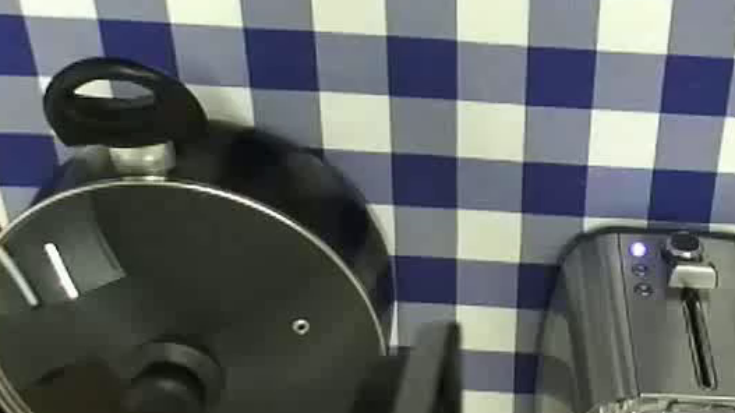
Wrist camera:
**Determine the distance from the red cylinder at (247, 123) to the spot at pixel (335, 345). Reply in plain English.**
The camera can't see the red cylinder from here.

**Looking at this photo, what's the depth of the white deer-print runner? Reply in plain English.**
There isn't a white deer-print runner in this view.

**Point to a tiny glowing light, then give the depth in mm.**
(639, 250), 653 mm

